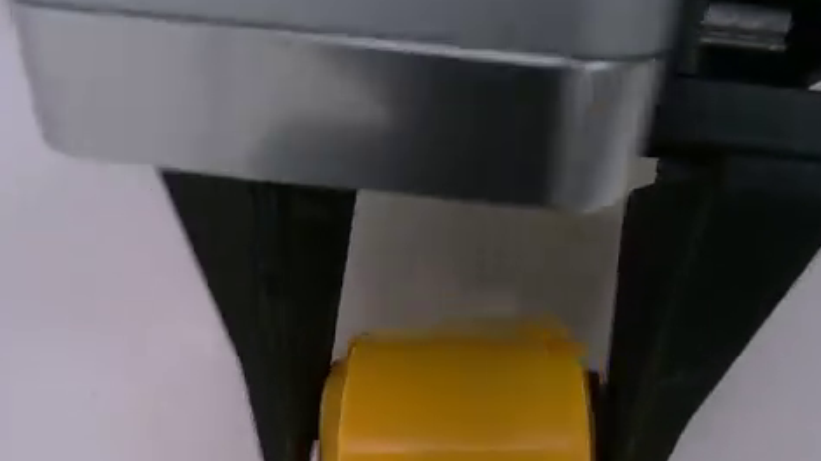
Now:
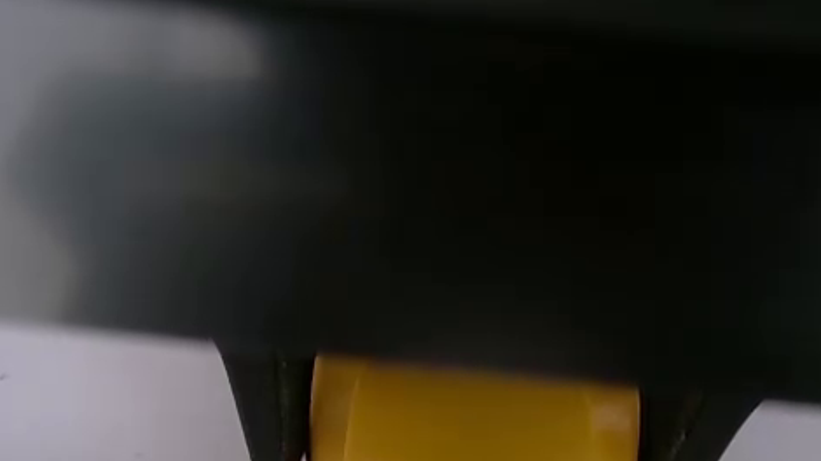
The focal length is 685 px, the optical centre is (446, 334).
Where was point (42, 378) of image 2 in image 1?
[142, 394]
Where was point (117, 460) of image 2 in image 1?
out of view
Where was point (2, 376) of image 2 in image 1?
[110, 392]
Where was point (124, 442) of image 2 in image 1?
[204, 446]
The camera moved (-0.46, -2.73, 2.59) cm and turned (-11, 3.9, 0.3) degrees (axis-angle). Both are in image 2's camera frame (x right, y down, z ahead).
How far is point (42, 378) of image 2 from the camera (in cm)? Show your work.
Match in image 1: (142, 394)
Lens distortion: small
With the camera's turn undone = (142, 394) rotated by (11, -3.9, -0.3) degrees = (84, 264)
Shift in y = 264 - 378 = -114 px
Pixels from centre = 264 - 334 = -70 px
Depth = (focal length * move down - pixels from centre * move ahead) / shift = (685 * (-2.73) - (-70) * 2.59) / (-114) = (-1870.05 - (-181.3)) / (-114) = -1688.75 / (-114) = 14.8 cm
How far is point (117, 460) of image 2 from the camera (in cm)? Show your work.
Match in image 1: out of view, so can't triangulate
Depth by eye ~ 14.5 cm
